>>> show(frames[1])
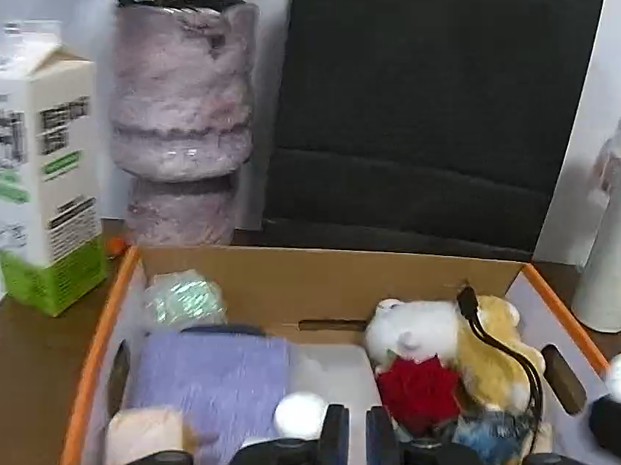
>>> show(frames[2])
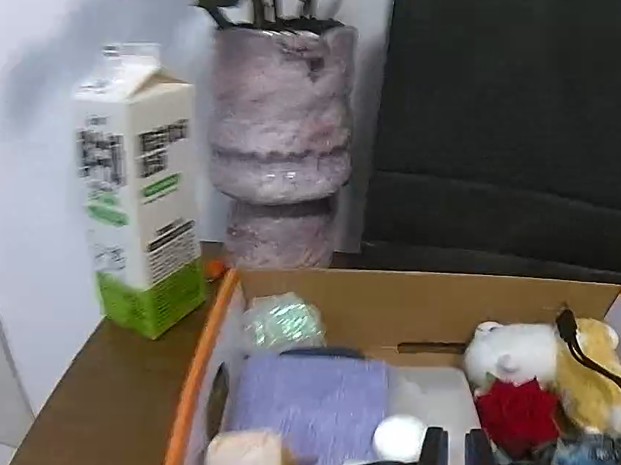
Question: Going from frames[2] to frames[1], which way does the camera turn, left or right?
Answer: right

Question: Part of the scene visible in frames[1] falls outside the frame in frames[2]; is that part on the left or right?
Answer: right

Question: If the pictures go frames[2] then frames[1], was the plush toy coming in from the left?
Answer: no

